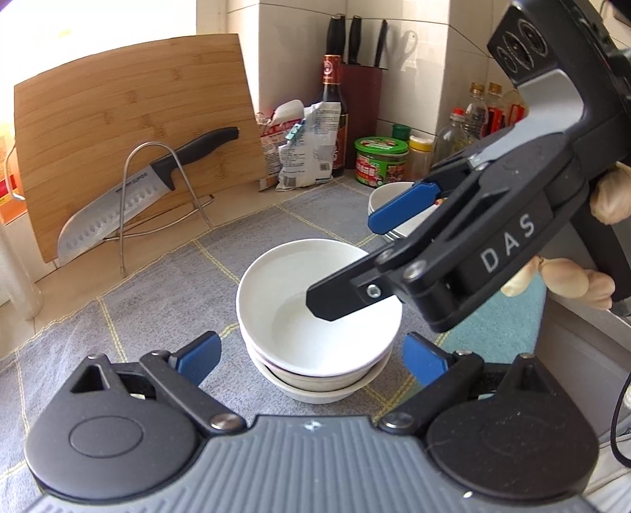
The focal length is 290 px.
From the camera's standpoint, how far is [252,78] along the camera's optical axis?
464mm

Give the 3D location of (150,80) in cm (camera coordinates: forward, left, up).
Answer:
(29.1, 21.6, 24.7)

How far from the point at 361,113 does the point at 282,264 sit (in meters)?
0.463

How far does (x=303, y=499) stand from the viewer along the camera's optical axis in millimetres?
36

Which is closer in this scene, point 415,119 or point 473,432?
point 473,432

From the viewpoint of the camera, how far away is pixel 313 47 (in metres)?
0.487

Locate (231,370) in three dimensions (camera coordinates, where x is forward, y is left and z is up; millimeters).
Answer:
(239, 71, -91)

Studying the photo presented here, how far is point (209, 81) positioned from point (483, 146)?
1.230 feet

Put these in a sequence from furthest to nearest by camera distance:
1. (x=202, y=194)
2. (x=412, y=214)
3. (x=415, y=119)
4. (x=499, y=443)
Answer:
(x=415, y=119) > (x=202, y=194) > (x=412, y=214) > (x=499, y=443)

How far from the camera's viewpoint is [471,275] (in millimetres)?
66

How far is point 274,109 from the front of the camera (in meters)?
0.513

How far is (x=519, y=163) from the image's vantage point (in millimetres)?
79

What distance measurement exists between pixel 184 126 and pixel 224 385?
1.068ft

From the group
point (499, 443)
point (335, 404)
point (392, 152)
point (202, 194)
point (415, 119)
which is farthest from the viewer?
point (415, 119)

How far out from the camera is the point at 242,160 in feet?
1.324

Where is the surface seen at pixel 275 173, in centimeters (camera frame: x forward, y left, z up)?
(50.8, 6.5, 16.5)

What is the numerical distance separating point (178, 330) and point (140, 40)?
0.564 m

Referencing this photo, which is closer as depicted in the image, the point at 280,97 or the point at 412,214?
the point at 412,214

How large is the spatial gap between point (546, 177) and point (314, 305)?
0.105m

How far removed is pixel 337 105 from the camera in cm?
46.8

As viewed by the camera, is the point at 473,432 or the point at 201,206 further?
the point at 201,206

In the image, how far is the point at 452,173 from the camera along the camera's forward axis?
155 mm

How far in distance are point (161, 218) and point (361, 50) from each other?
0.535 m
